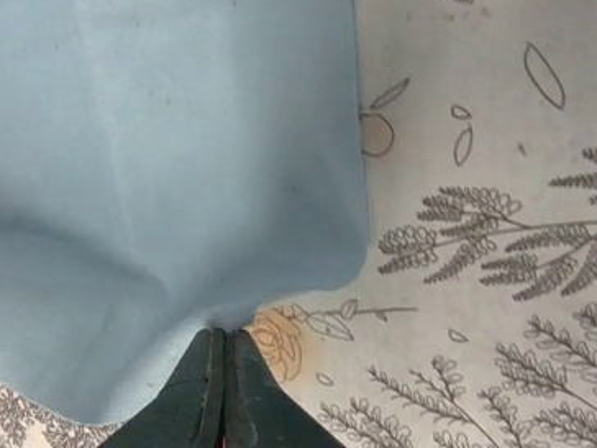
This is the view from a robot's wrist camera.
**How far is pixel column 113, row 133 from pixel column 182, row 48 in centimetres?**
3.2 centimeters.

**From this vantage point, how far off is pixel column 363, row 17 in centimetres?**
14.5 centimeters.

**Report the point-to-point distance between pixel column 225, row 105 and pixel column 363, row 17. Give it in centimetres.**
3.8 centimeters.

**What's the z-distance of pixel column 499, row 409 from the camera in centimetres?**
16.4 centimeters.

